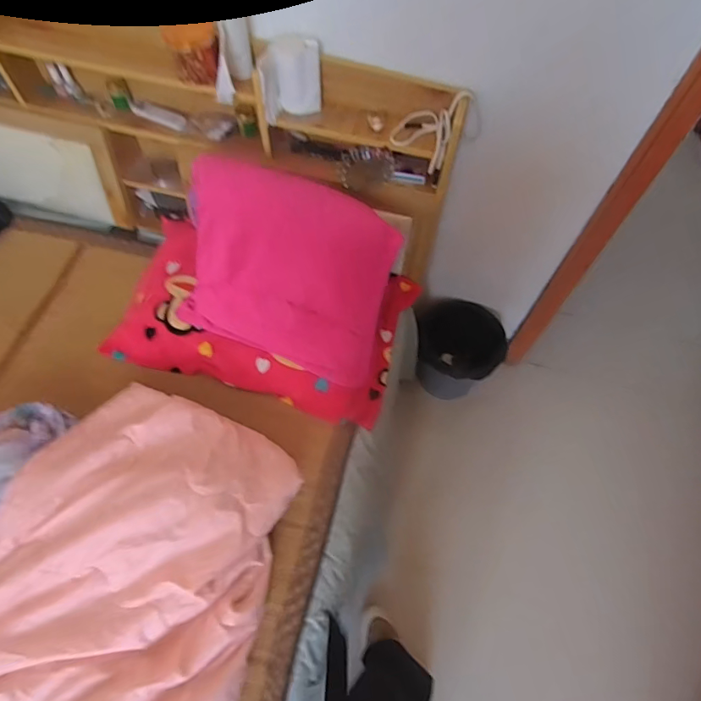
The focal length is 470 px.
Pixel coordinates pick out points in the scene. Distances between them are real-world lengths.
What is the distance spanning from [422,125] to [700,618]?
154.2 cm

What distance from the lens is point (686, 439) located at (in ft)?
5.218

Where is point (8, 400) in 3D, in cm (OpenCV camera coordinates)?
(-78.7, 11.4, 108.7)

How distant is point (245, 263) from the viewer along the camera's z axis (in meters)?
1.027

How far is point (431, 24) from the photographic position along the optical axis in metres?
1.253

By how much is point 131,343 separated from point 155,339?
0.065 m

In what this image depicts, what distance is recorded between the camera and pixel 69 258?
4.371 feet

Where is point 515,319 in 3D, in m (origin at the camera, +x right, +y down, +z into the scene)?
(0.547, -0.103, 1.567)

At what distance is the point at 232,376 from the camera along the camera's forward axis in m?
1.153

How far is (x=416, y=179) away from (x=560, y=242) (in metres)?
0.563

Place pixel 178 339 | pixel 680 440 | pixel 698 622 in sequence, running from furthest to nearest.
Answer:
pixel 680 440, pixel 698 622, pixel 178 339

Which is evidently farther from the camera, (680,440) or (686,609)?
(680,440)

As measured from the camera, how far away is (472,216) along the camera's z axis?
1474mm

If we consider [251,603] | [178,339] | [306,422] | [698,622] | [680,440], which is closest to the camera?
[251,603]

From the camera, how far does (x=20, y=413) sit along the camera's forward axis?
1.042m

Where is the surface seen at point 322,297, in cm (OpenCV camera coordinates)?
(-6.2, -11.7, 103.9)

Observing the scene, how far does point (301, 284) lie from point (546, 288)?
827 mm

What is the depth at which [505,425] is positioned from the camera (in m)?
1.587

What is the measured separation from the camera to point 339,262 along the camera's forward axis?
1022 mm

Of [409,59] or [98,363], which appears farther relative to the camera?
[409,59]

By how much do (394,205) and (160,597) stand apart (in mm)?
942

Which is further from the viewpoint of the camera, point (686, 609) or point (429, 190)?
point (686, 609)

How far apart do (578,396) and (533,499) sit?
1.225 ft
